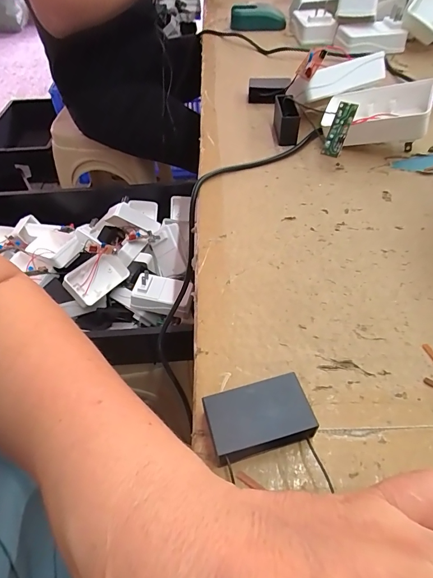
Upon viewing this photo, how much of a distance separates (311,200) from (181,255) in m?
0.336

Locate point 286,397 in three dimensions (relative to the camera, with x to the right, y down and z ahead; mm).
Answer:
(34, 52, 174)

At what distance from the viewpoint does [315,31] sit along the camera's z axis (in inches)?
20.71

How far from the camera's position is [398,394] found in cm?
19.2

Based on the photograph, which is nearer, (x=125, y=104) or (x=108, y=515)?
(x=108, y=515)

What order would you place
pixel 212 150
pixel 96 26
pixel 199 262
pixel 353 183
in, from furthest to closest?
pixel 96 26 > pixel 212 150 > pixel 353 183 > pixel 199 262

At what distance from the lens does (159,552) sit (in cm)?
9.8

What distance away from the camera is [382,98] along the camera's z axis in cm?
34.2

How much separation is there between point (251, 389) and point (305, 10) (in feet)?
2.023

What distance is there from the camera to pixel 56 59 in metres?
0.835

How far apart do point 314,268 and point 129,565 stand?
0.200m

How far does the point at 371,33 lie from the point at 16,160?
1.613 metres

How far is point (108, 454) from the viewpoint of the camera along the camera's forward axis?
124 mm

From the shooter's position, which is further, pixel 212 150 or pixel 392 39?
pixel 392 39

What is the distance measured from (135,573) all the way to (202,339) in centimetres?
12.9

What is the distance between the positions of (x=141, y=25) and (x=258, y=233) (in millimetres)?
758

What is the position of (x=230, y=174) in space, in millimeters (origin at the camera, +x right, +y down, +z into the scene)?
(13, -104, 329)

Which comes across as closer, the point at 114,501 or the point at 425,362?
the point at 114,501

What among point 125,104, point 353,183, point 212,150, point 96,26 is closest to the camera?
point 353,183

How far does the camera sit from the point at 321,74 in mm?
352

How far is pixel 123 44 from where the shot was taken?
0.804 meters

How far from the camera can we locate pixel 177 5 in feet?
4.376

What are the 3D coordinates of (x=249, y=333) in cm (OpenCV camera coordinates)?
(2.0, 2.7, 21.7)
